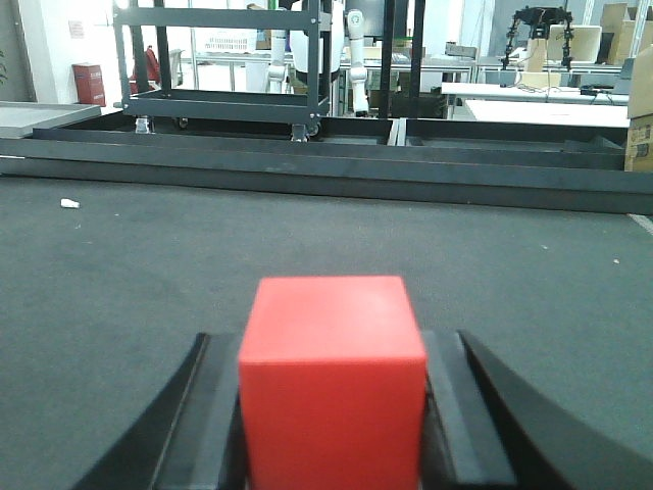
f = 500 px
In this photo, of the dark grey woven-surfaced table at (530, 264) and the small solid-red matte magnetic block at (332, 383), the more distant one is the dark grey woven-surfaced table.
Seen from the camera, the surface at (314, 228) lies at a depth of 836 millimeters.
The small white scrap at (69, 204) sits 911 millimeters from the camera.
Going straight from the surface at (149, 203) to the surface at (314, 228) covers 324 millimeters.
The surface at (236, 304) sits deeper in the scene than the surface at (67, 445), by 205 millimeters.
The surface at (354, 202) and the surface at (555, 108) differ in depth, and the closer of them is the surface at (354, 202).
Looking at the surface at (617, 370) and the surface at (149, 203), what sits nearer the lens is the surface at (617, 370).
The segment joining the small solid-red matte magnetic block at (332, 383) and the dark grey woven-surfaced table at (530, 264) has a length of 686 millimeters.
